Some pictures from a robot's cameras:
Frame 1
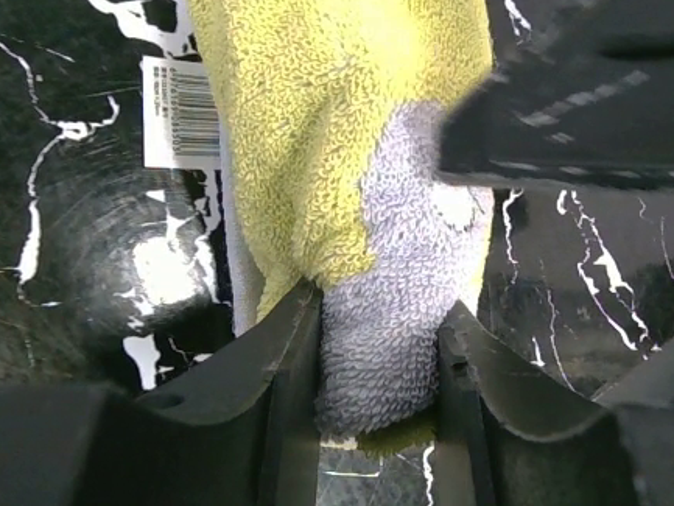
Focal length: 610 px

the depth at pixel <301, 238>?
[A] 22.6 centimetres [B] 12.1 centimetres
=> [B] 12.1 centimetres
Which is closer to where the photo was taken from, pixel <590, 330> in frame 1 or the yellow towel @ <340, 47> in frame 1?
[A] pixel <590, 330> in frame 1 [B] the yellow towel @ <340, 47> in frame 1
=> [B] the yellow towel @ <340, 47> in frame 1
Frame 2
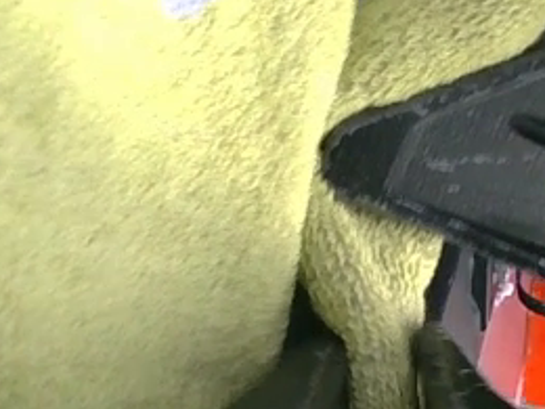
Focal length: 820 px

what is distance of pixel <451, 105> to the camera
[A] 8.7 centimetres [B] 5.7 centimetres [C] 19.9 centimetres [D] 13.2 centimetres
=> [D] 13.2 centimetres
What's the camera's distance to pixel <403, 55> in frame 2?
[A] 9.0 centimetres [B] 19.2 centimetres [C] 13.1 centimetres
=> [C] 13.1 centimetres
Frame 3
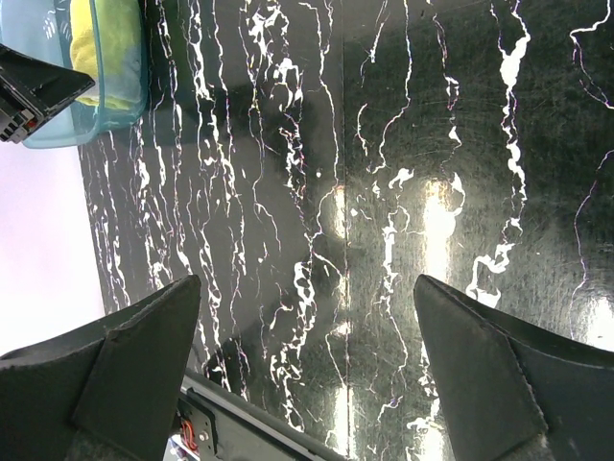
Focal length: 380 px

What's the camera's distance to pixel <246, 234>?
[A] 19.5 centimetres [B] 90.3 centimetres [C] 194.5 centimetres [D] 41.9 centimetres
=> [D] 41.9 centimetres
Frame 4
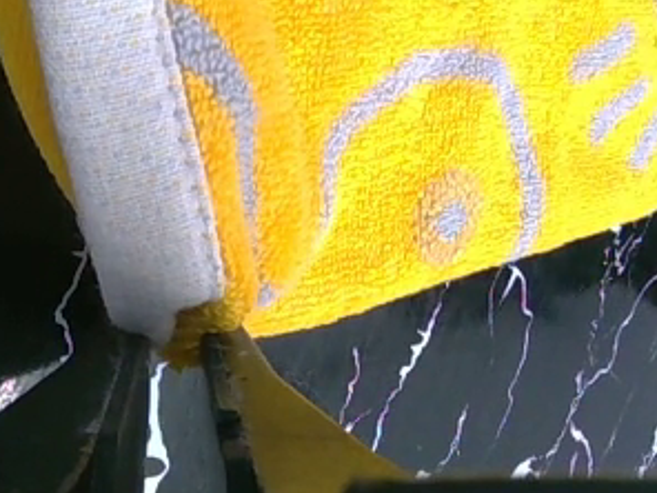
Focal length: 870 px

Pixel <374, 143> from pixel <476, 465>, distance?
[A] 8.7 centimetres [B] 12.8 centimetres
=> [B] 12.8 centimetres
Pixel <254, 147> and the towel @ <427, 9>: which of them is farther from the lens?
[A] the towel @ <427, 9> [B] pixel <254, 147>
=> [A] the towel @ <427, 9>
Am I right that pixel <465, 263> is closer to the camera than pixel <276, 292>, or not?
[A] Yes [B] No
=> [B] No
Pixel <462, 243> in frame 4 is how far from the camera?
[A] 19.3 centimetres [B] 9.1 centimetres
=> [A] 19.3 centimetres
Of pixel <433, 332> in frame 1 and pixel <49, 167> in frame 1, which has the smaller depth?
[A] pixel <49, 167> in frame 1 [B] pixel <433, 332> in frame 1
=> [B] pixel <433, 332> in frame 1
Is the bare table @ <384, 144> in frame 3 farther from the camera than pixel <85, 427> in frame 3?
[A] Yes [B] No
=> [A] Yes
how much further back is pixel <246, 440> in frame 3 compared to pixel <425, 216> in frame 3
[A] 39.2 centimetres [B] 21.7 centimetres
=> [B] 21.7 centimetres
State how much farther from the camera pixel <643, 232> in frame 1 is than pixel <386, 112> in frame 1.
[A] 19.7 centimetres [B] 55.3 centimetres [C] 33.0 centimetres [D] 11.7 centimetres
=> [D] 11.7 centimetres
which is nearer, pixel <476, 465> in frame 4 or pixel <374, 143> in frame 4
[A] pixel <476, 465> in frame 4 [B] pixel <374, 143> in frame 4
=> [B] pixel <374, 143> in frame 4
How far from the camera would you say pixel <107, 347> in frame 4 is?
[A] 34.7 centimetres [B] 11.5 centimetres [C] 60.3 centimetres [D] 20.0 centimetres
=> [B] 11.5 centimetres
